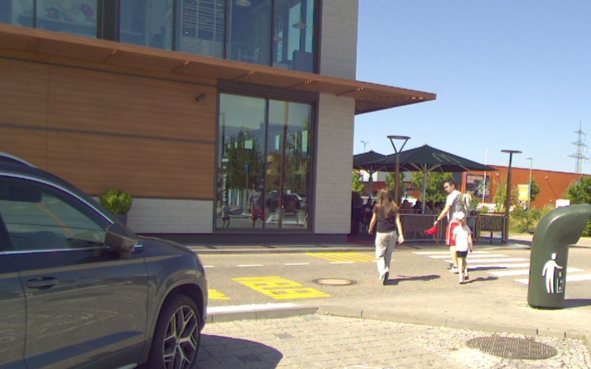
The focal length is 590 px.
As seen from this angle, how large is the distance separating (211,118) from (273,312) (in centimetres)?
860

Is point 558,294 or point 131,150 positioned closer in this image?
point 558,294

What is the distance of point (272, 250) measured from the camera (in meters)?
13.7

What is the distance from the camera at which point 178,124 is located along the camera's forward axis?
14405 millimetres

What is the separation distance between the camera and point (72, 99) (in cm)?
1346

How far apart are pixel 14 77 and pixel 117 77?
198 cm

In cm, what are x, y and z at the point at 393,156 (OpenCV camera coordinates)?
(286, -78, 1702)

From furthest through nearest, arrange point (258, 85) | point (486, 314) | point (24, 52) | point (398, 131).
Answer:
point (398, 131)
point (258, 85)
point (24, 52)
point (486, 314)

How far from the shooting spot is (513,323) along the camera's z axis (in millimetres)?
6174

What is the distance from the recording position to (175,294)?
15.1 ft

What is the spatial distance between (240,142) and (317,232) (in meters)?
20.5

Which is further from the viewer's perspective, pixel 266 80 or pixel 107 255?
pixel 266 80

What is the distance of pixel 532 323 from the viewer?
20.5 feet

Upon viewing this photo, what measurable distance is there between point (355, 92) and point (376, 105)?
2.15m

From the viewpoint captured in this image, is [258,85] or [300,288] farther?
[258,85]

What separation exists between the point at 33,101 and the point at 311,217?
6902mm

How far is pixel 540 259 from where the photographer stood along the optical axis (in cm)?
738

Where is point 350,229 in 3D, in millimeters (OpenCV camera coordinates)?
(1817, 1418, 19059)

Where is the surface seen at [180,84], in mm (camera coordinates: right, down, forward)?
(-2633, -2234, 14362)

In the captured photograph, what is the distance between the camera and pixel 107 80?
45.1 feet

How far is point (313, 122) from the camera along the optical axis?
15.9 meters

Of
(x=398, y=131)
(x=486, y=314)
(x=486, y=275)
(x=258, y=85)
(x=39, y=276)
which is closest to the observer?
(x=39, y=276)

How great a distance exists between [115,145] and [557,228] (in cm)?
990
